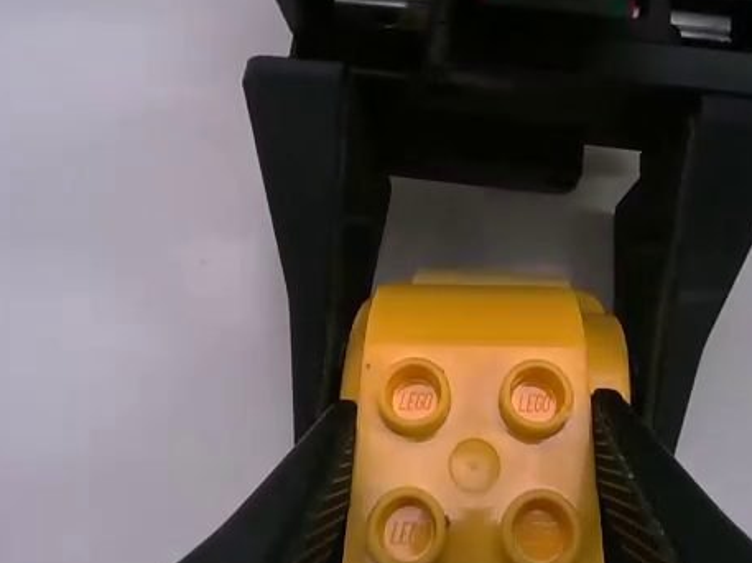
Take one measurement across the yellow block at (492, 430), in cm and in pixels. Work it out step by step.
Actual size ~ 3.1 cm
Endpoints: (355, 429), (592, 431)
Size in pixels = sqrt((592 - 355)**2 + (431 - 429)**2) = 237 px
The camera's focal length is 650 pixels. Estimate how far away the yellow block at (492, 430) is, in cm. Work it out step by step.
Distance from the camera = focal length * actual size / size in pixels = 650 * 3.1 / 237 = 8.5 cm
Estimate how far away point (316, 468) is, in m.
0.070
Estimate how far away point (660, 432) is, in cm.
12.0
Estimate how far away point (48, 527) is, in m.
0.134
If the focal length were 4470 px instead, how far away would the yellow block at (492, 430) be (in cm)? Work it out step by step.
Distance from the camera = focal length * actual size / size in pixels = 4470 * 3.1 / 237 = 58.5 cm
